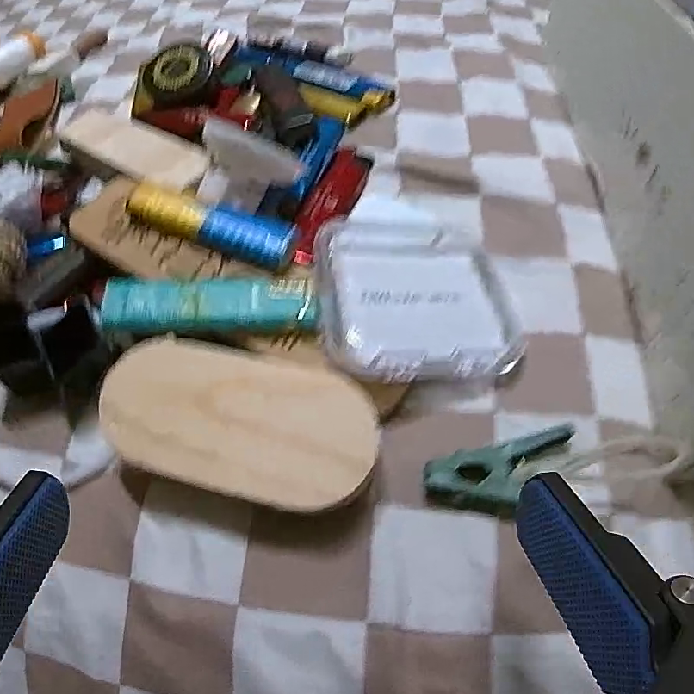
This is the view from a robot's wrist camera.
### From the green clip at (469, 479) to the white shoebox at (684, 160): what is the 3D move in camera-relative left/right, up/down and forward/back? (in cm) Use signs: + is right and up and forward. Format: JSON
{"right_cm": 8.0, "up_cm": 10.6, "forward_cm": -1.6}

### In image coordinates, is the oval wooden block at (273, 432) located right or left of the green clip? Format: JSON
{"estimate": "left"}

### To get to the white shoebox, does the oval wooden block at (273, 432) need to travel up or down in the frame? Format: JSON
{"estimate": "up"}

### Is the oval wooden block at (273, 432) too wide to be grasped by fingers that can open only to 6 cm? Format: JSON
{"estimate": false}

